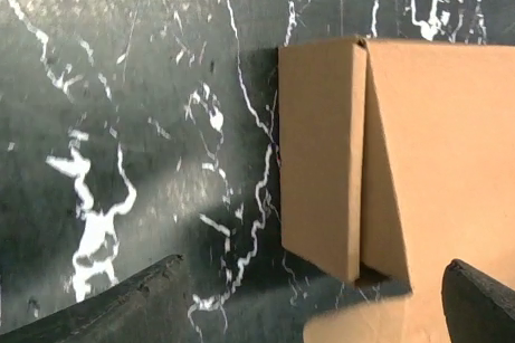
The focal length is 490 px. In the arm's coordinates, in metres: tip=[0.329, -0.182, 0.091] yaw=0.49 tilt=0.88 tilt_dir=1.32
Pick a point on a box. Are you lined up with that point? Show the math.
Box: at (460, 161)
Where the gripper would land, going straight down: (206, 214)
Error right in the image ≈ 0.082 m
Error up in the image ≈ 0.023 m
Image right, in the arm's axes = (cos(yaw), sin(yaw)) = (cos(0.49), sin(0.49)) = (0.882, 0.471)
Image up, in the arm's axes = (-sin(yaw), cos(yaw)) = (-0.471, 0.882)
Move = error right · image right + error up · image up = 0.082 · (0.882, 0.471) + 0.023 · (-0.471, 0.882) = (0.061, 0.059) m
New position = tip + move = (0.329, -0.182) + (0.061, 0.059) = (0.390, -0.123) m
Distance to move = √(0.061² + 0.059²) = 0.085 m
Lined up (within 0.02 m)? 0.085 ≥ 0.02, so no
